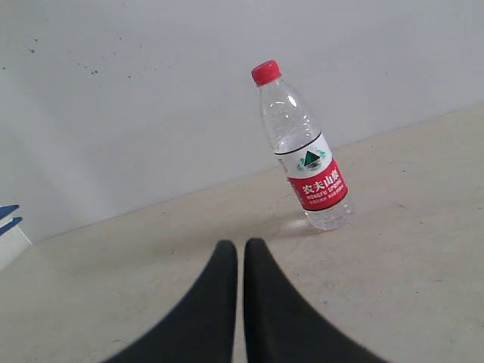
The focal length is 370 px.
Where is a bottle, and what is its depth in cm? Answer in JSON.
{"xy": [293, 131], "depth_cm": 44.0}
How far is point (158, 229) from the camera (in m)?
0.758
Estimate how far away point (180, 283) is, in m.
0.548
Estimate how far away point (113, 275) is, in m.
0.676
